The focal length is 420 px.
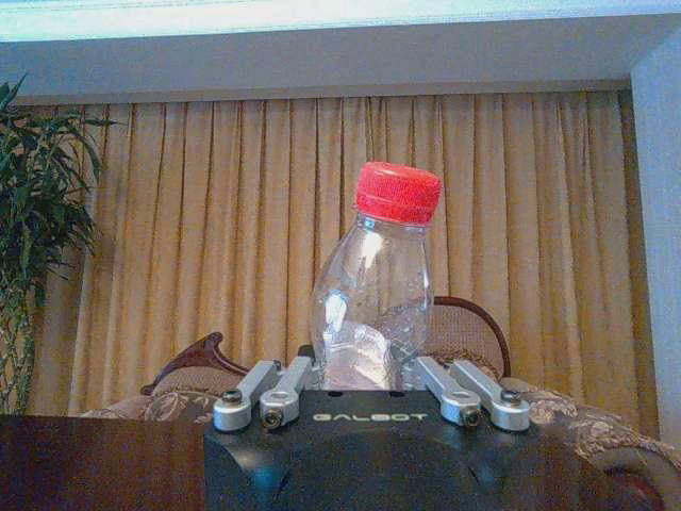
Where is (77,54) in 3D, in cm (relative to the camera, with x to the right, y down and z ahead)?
(-132.2, -103.9, 210.2)

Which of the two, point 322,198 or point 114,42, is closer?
point 114,42

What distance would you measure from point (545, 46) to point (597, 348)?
5.472ft

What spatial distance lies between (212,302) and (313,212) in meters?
0.838

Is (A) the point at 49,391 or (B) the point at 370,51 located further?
(A) the point at 49,391

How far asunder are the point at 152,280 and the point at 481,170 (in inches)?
85.17

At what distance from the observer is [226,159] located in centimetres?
266.8

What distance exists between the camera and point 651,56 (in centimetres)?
199.6

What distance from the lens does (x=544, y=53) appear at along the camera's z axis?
6.733 ft

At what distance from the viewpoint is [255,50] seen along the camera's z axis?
204.9cm

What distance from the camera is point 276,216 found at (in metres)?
2.591

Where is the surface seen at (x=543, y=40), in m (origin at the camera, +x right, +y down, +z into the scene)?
(0.967, -1.018, 1.931)

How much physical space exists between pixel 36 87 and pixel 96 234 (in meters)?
0.935

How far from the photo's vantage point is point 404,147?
8.533 feet

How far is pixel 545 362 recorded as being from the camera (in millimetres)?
2408

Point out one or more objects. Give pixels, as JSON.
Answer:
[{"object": "bottle", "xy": [375, 299]}]

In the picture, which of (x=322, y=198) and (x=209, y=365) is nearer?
(x=209, y=365)

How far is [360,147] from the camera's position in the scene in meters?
2.571
